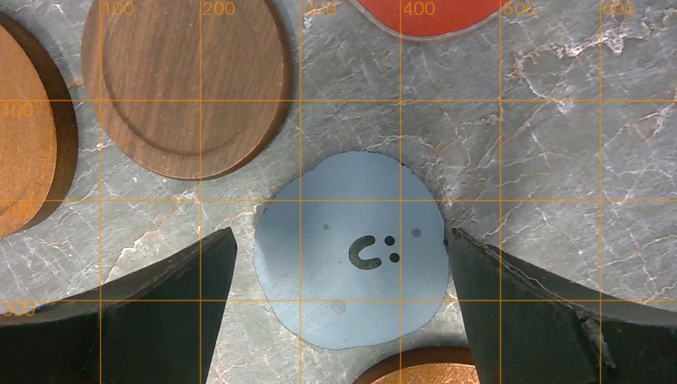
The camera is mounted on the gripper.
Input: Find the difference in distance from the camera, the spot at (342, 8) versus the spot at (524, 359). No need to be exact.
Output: ~2 inches
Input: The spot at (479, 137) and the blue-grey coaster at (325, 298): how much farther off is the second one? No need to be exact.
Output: ~1 inch
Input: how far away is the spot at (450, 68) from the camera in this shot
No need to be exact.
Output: ~6 inches
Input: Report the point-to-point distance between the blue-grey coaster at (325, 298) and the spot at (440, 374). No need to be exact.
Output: ~2 inches
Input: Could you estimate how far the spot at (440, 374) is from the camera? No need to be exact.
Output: ~6 inches
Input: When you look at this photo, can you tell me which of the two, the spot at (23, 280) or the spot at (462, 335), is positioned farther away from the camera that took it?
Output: the spot at (23, 280)
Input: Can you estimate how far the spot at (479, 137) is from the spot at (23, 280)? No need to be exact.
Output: ~9 inches
